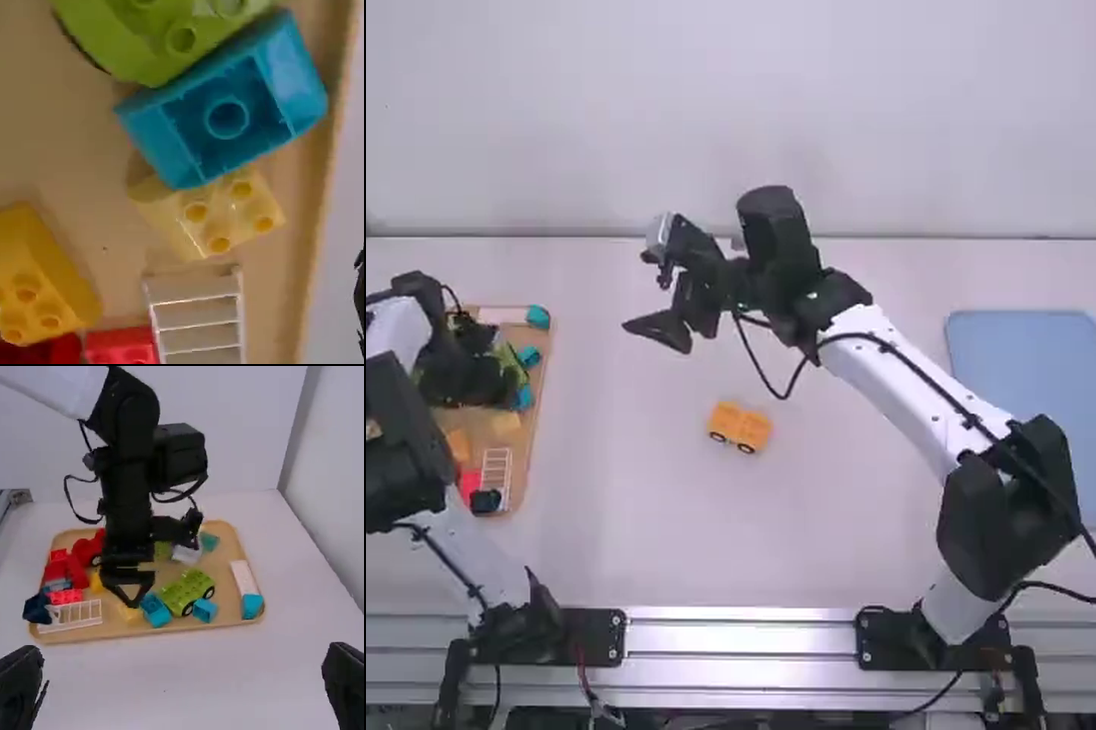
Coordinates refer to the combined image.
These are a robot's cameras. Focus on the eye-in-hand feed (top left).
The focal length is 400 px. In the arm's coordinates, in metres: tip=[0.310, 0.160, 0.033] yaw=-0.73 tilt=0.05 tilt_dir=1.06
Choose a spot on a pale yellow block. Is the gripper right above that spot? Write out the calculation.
Pale yellow block: at (219, 215)
Where the gripper would land: (171, 195)
Offset right in the image ≈ 0.016 m
Offset up in the image ≈ -0.009 m
Image right, in the arm's axes = (cos(yaw), sin(yaw)) = (cos(-0.73), sin(-0.73)) = (0.745, -0.667)
Image up, in the arm's axes = (-sin(yaw), cos(yaw)) = (0.667, 0.745)
Move = offset right × image right + offset up × image up = 0.016 × (0.745, -0.667) + (-0.009) × (0.667, 0.745) = (0.006, -0.017) m
New position = tip + move = (0.310, 0.160) + (0.006, -0.017) = (0.316, 0.143) m
Length of the move = √(0.006² + (-0.017)²) = 0.018 m
Lined up (within 0.02 m)? 0.018 < 0.02, so yes
